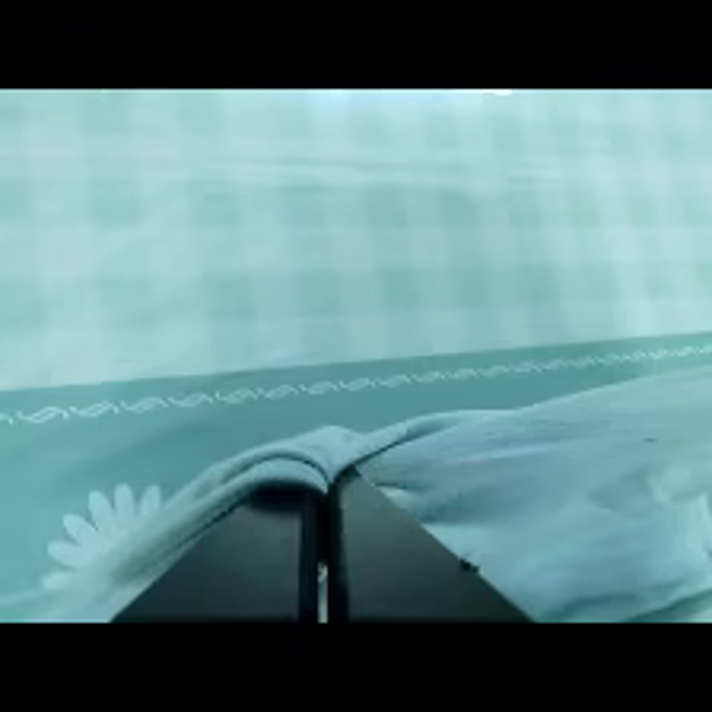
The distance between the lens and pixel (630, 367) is 746 millimetres.
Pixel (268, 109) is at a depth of 646 millimetres.
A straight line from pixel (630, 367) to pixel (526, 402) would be 138 millimetres long.
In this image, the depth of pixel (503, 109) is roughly 756 millimetres.
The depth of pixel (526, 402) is 683 millimetres.
